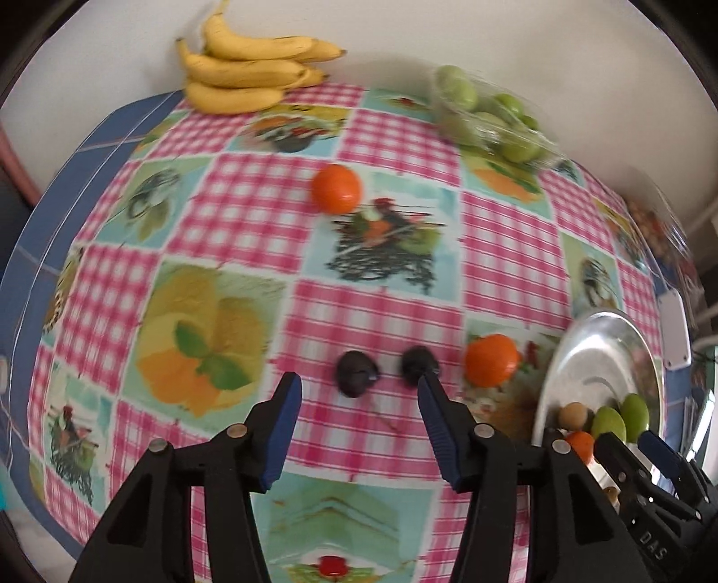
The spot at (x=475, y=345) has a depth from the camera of 16.2 cm.
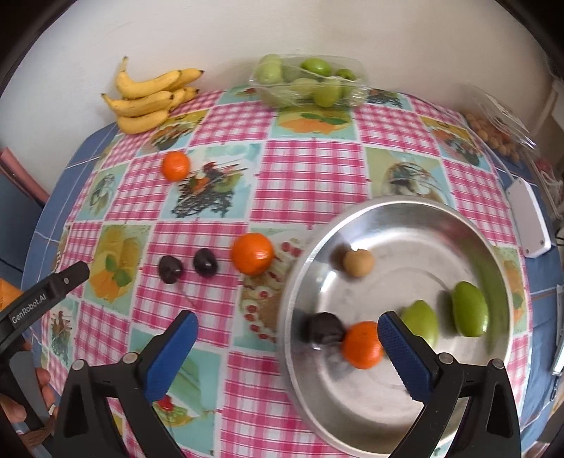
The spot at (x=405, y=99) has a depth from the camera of 29.1 cm.
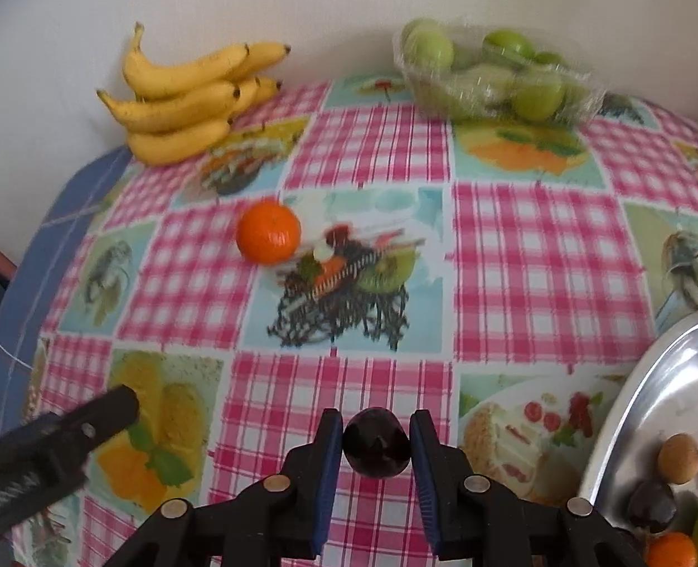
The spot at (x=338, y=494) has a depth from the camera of 13.8 cm.
